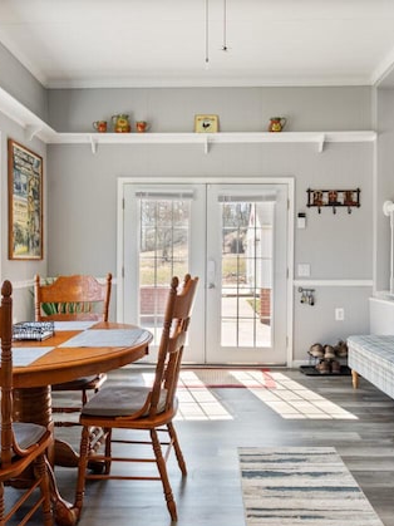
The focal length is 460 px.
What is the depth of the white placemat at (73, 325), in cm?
252.2
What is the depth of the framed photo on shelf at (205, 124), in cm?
461.3
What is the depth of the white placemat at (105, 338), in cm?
215.0
